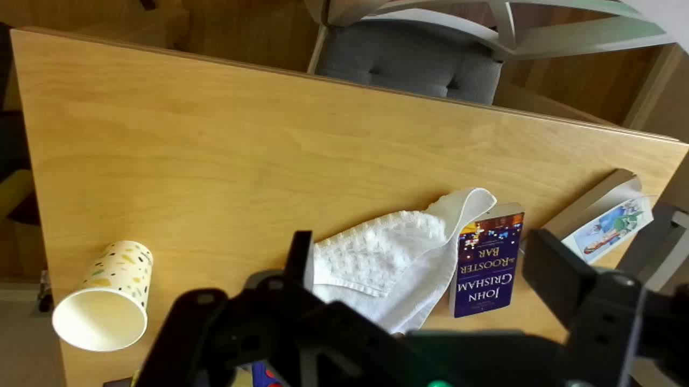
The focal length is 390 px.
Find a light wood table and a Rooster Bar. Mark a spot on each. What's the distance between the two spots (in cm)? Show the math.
Light wood table: at (188, 177), depth ≈ 49.1 cm
Rooster Bar: at (487, 269), depth ≈ 64.6 cm
Gap in the image plane ≈ 45.0 cm
Depth gap = 64.6 - 49.1 = 15.5 cm
Total distance = √(gap in the image plane² + depth gap²) = √(45.0² + 15.5²) = 47.6 cm
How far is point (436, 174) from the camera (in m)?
0.557
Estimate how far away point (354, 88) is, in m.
0.480
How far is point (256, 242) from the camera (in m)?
0.549
